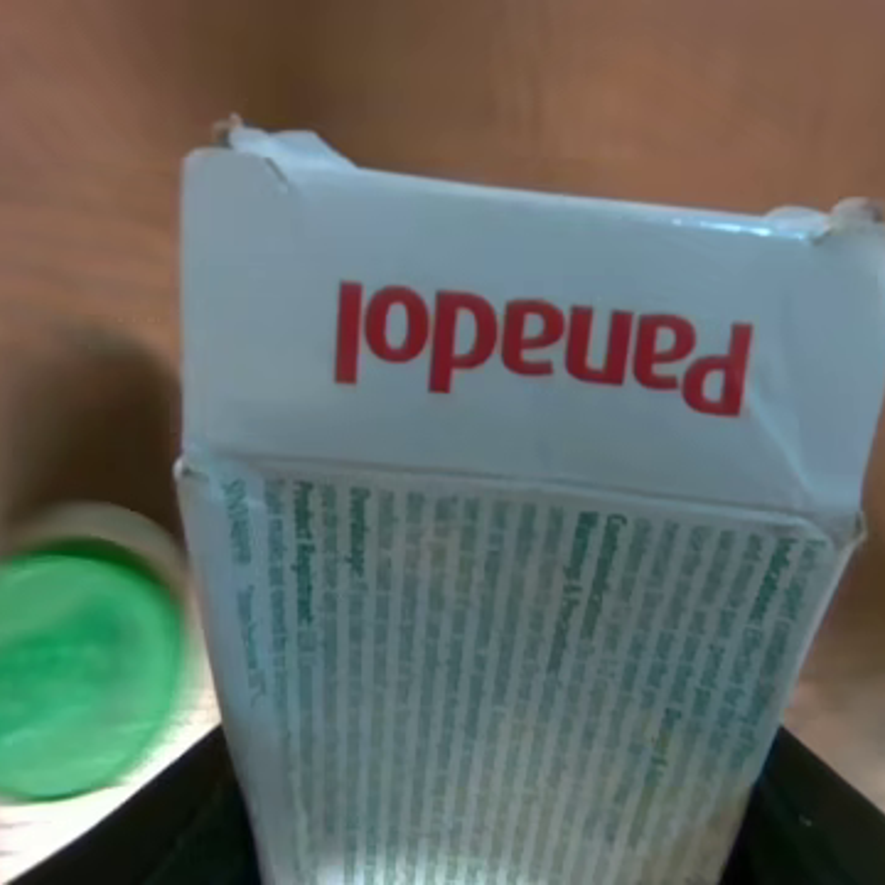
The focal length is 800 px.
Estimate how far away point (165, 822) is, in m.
0.07
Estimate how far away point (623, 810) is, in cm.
7.4
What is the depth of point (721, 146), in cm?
34.3
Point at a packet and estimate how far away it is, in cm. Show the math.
Pixel: (537, 389)
Endpoints: (180, 493), (836, 578)
Size in pixels = √((836 - 180)² + (578 - 493)²) = 661 px
True size ≈ 5.3 cm
Depth = focal length · true size / size in pixels = 800 · 5.3 / 661 = 6.4 cm
